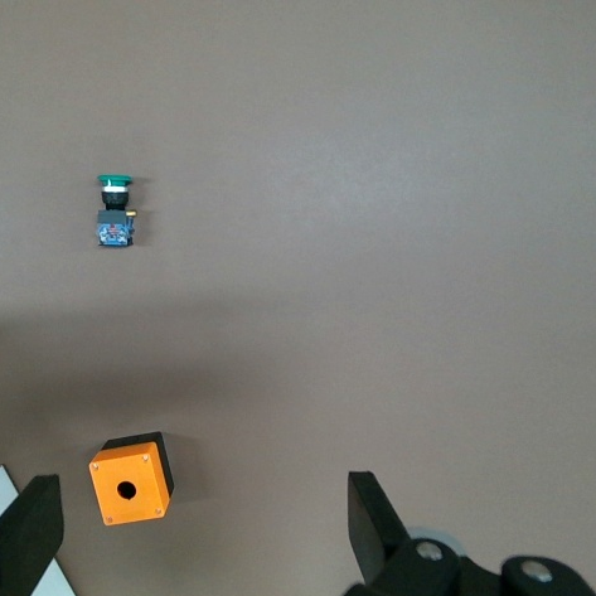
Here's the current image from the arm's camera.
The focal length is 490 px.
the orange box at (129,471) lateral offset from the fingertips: 107 millimetres to the left
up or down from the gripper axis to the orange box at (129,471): down
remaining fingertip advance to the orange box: 366 millimetres
